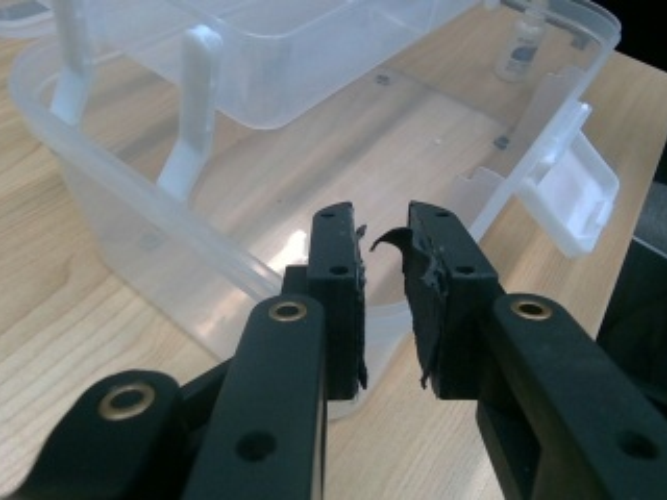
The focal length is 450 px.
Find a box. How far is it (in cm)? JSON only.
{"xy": [413, 130], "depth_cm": 36.3}
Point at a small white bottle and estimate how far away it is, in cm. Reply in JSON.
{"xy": [517, 55], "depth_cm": 36.2}
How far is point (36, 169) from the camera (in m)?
0.278
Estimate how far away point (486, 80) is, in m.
0.389
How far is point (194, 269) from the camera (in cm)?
17.8
